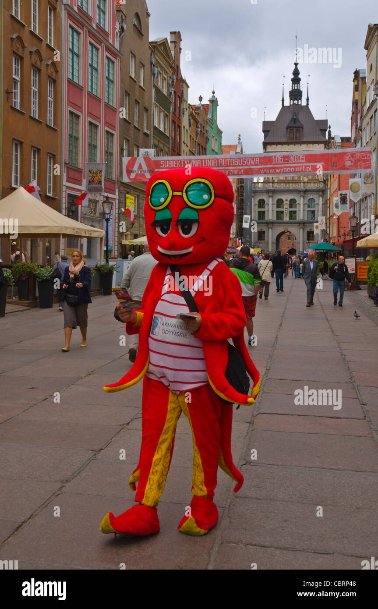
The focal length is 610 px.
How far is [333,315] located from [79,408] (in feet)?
38.0

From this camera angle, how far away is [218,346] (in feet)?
10.8

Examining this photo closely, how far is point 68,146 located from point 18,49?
547 centimetres

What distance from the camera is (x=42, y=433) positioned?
5199mm

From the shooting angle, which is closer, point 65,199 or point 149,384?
point 149,384

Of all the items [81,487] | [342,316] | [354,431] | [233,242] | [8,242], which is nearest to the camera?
[81,487]

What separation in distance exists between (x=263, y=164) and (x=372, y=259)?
16.7 ft

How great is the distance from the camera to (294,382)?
759 cm

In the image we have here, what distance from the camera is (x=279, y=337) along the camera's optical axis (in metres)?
11.9

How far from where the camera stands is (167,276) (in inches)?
135

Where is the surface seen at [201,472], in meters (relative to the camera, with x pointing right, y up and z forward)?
(0.07, -0.93, 3.35)

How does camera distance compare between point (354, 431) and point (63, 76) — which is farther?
point (63, 76)

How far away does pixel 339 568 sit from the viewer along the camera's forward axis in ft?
9.83

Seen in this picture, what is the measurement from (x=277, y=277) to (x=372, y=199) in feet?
68.1

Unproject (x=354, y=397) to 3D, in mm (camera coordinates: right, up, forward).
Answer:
(1855, -1038, 6812)

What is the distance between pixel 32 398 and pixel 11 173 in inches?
676

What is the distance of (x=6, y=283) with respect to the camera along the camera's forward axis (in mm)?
13570

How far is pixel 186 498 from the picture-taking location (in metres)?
3.85

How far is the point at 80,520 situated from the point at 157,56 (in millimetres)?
42969

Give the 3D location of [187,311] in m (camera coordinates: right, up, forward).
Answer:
(-0.01, -0.04, 3.29)

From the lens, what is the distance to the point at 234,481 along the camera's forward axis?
4.18 m

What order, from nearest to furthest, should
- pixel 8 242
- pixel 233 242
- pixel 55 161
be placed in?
pixel 8 242, pixel 55 161, pixel 233 242
